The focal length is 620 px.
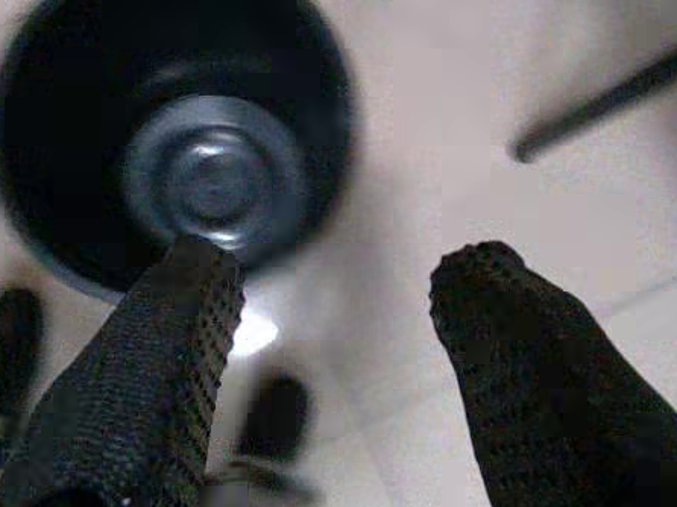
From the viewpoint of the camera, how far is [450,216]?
2.181ft

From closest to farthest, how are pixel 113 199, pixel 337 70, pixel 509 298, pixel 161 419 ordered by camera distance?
1. pixel 161 419
2. pixel 509 298
3. pixel 337 70
4. pixel 113 199

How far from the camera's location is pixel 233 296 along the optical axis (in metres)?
0.093

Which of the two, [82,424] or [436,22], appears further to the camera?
[436,22]

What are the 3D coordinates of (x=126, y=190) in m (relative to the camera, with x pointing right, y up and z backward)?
(-0.216, 0.064, -0.607)

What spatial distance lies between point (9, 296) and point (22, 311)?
23 millimetres

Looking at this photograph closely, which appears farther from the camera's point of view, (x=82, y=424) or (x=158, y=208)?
(x=158, y=208)

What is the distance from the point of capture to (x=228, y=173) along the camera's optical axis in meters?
0.642

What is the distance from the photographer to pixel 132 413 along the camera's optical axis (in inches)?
2.36

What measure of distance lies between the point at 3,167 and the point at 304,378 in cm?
36.7

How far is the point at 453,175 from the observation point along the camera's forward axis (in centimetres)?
66.5

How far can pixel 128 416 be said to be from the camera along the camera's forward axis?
0.062 meters

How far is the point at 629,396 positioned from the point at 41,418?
6.0cm

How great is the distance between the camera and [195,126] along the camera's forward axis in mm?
644

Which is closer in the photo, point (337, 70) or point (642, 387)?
point (642, 387)

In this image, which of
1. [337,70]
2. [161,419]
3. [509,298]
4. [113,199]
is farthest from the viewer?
[113,199]

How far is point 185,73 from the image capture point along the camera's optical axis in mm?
583

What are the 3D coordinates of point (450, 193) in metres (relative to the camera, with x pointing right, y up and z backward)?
(0.118, 0.065, -0.665)

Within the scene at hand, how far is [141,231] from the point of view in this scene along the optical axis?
604 millimetres

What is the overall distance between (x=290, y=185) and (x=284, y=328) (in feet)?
0.504

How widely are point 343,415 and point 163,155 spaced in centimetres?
33.1

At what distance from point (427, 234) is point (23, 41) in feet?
1.393

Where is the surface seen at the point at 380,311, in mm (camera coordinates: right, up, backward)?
(42, -61, -661)
